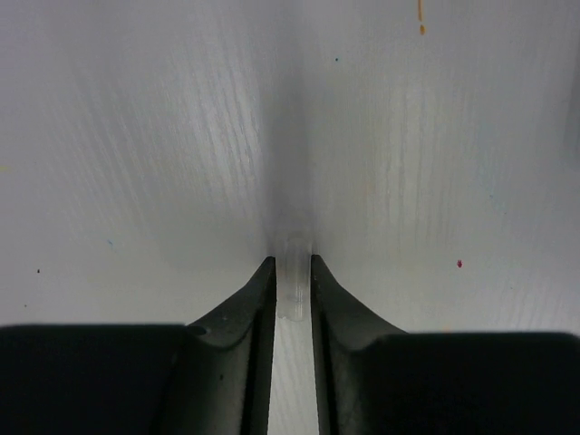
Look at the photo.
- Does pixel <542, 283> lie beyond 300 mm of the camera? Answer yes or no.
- no
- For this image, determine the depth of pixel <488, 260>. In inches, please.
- around 6 in
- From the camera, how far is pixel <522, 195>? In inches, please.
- around 5 in
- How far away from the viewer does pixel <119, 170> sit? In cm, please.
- around 13 cm
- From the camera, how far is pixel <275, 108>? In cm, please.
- around 12 cm
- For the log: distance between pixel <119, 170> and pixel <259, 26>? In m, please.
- around 0.07 m
